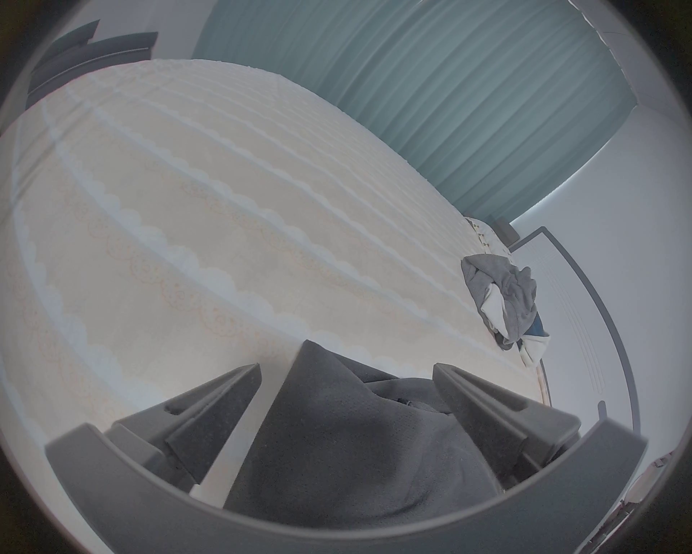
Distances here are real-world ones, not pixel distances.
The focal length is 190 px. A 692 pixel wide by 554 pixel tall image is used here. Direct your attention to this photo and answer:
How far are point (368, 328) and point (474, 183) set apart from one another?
1613 millimetres

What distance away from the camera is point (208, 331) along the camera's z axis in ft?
0.292

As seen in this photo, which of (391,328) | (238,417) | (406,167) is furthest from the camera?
(406,167)

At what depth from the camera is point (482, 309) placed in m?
0.339

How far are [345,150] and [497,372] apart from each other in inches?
22.44

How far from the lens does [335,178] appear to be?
269mm

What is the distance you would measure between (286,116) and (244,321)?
0.447 metres

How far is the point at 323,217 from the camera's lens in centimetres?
20.0

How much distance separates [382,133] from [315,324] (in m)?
1.486

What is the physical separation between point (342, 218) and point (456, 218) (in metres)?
0.876

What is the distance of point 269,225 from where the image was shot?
0.497ft

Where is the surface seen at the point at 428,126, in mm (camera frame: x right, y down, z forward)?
(580, -1040, 1010)

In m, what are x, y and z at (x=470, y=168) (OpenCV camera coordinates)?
(0.940, -0.806, 1.111)

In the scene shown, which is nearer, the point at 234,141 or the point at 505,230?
the point at 234,141

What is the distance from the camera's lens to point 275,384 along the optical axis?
96 millimetres

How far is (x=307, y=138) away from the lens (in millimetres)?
306

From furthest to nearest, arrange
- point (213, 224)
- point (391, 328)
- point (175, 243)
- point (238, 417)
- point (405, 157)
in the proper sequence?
point (405, 157) > point (391, 328) > point (213, 224) > point (175, 243) > point (238, 417)

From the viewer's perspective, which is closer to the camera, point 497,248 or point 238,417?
point 238,417

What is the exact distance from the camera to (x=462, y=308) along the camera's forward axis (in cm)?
30.0

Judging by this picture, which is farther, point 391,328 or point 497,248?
point 497,248

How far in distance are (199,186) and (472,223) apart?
139.2 centimetres

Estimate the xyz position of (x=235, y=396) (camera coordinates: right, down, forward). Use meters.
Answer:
(-0.046, 0.051, 0.065)

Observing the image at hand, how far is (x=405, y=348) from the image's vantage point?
0.168 metres
